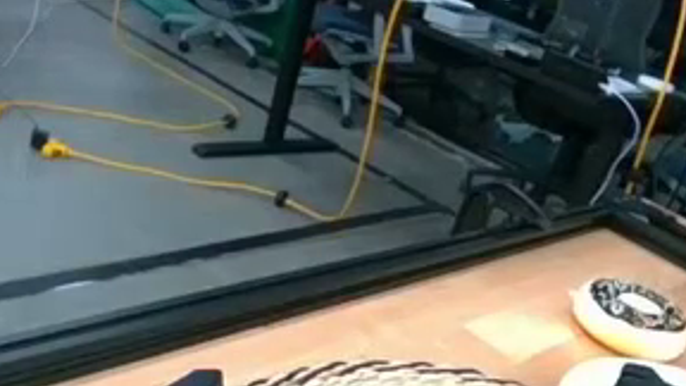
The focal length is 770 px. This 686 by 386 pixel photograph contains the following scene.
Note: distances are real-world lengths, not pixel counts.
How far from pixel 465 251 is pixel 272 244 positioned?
1736 millimetres

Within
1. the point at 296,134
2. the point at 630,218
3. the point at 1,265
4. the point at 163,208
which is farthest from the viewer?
the point at 296,134

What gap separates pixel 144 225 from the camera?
2243mm

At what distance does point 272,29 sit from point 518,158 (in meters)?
1.279

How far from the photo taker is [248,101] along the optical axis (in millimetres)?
3563

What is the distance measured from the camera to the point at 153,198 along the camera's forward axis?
7.910ft

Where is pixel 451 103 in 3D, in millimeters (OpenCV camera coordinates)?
(491, -398, 3560)

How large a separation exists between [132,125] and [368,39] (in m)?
1.184

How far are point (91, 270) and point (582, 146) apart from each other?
4.907 ft

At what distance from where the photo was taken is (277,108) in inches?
116.97

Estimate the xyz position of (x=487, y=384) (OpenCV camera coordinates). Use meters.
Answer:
(0.084, 0.112, 0.443)

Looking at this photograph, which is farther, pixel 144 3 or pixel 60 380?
pixel 144 3

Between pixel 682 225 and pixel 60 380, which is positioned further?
pixel 682 225

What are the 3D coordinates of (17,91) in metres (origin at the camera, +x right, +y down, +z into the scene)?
(-1.210, -0.371, 2.920)

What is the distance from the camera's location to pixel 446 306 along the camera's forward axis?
52.8 centimetres

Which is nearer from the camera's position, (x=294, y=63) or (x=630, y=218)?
(x=630, y=218)

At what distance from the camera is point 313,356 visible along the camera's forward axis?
0.426 metres

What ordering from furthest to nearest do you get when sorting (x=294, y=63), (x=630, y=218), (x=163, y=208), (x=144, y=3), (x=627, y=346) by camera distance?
1. (x=144, y=3)
2. (x=294, y=63)
3. (x=163, y=208)
4. (x=630, y=218)
5. (x=627, y=346)

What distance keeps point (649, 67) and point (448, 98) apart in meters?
1.199

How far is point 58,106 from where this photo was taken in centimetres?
291.6

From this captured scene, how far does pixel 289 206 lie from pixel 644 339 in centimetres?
211.6

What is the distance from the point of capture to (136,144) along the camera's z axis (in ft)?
9.142

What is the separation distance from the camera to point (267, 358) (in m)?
0.411
